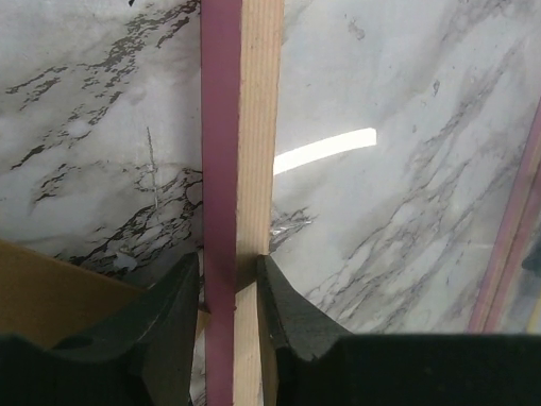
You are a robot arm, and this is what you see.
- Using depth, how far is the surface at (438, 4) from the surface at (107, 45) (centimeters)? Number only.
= 16.5
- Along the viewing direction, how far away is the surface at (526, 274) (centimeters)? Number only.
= 49.7
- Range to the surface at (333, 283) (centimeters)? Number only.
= 22.8
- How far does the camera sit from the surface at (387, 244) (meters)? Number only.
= 0.255
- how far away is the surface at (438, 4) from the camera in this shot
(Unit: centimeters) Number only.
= 20.6
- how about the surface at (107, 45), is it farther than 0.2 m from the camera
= no
